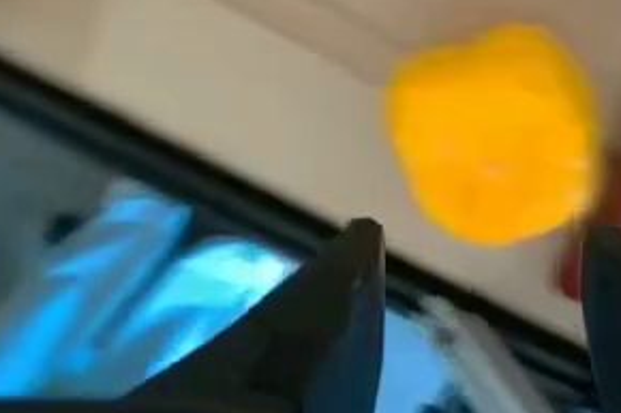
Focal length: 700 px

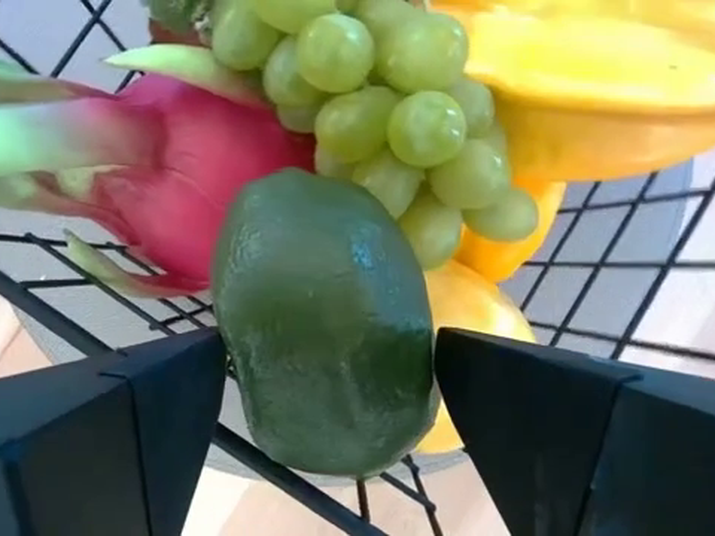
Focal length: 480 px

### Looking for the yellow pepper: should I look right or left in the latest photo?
right

